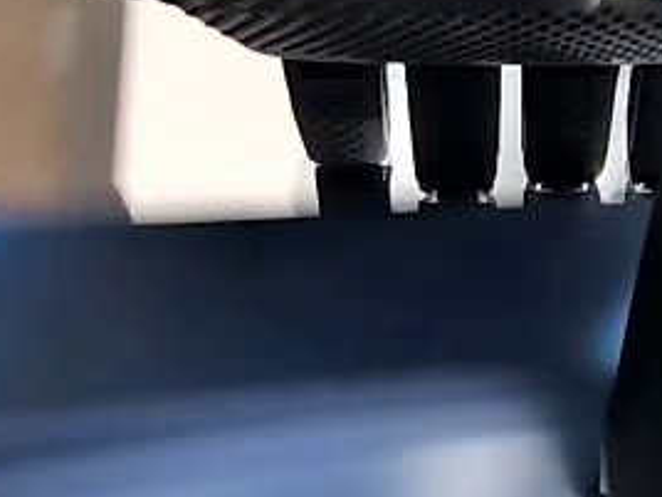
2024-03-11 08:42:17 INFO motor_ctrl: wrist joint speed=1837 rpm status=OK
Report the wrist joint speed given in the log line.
1837 rpm
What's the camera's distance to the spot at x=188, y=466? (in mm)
About 94 mm.
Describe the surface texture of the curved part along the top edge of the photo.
It has a fine, repeating pattern of small raised or dimpled marks.
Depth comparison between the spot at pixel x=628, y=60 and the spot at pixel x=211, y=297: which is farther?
The spot at pixel x=211, y=297.
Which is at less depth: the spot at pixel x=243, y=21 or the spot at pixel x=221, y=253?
The spot at pixel x=243, y=21.
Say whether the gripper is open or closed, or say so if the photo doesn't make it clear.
Not clear from this photo.
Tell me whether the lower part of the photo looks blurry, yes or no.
Yes, it's blurry.
